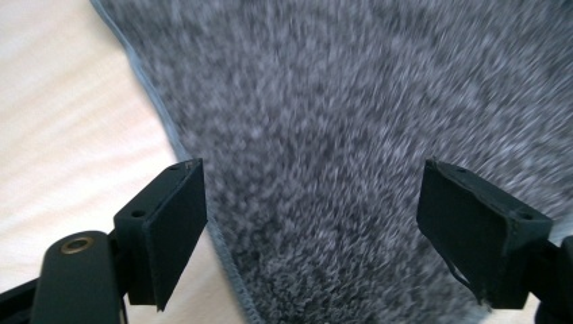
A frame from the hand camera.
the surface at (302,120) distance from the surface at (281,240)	6.0 centimetres
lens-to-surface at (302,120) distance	14.8 centimetres
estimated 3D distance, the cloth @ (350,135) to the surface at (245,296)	8.7 centimetres
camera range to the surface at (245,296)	11.5 centimetres
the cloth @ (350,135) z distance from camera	14.5 centimetres
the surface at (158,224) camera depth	6.7 centimetres
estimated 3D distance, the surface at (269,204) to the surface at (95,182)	8.0 centimetres
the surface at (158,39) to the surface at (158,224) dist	14.1 centimetres
